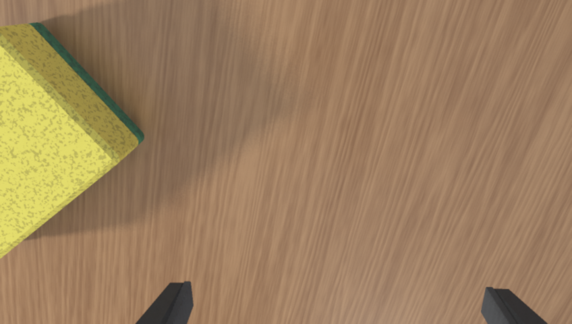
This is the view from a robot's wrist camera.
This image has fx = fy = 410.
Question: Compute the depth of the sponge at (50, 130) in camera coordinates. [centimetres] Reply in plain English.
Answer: The distance between the camera and the sponge at (50, 130) comes out to 15.1 centimetres.

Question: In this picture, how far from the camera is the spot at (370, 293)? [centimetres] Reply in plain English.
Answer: The spot at (370, 293) is at a depth of 20.7 centimetres.

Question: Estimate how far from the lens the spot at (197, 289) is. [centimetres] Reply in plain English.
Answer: The spot at (197, 289) appears at a camera distance of 21.2 centimetres.

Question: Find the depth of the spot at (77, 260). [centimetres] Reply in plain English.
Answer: By my estimate, the spot at (77, 260) is 20.9 centimetres from the camera.

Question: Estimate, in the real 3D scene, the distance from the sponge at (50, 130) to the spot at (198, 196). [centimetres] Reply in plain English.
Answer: Measured in 3D, the distance from the sponge at (50, 130) to the spot at (198, 196) is 6.7 centimetres.

